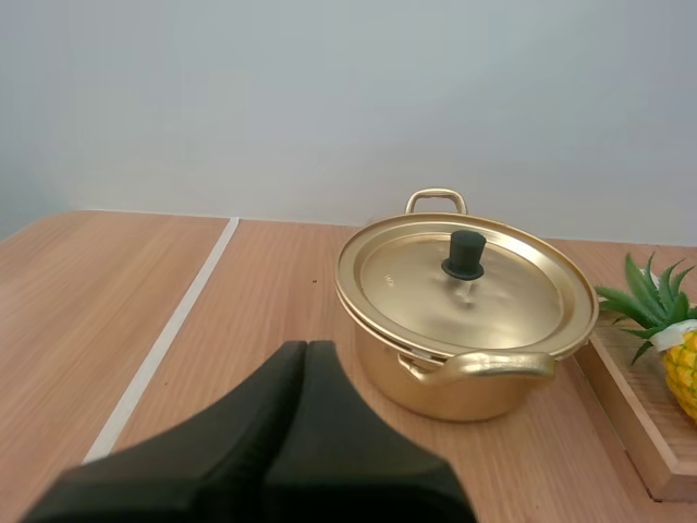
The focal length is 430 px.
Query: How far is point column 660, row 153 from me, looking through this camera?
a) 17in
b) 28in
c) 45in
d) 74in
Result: a)
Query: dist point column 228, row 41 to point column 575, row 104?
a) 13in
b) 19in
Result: a)
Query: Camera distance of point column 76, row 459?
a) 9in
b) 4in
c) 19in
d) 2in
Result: a)
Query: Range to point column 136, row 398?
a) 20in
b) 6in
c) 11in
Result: c)
